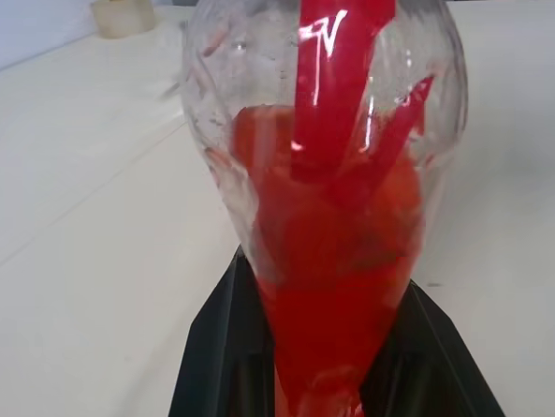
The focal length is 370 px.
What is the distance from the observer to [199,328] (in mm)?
64

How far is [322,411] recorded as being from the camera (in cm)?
6.9

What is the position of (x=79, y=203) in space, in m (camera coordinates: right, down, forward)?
(-0.142, -0.003, 0.262)

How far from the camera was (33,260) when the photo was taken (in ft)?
0.732

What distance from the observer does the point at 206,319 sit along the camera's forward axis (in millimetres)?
67

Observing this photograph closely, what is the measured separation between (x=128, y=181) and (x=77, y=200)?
0.038m

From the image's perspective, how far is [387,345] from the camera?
0.214ft

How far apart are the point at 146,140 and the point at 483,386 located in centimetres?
31.6

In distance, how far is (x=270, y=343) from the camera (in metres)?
0.063

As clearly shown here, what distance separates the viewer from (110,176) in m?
0.284

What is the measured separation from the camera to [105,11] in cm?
57.0

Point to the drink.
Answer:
[337, 268]

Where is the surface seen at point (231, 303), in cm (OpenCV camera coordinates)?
(-0.8, 1.7, 6.6)
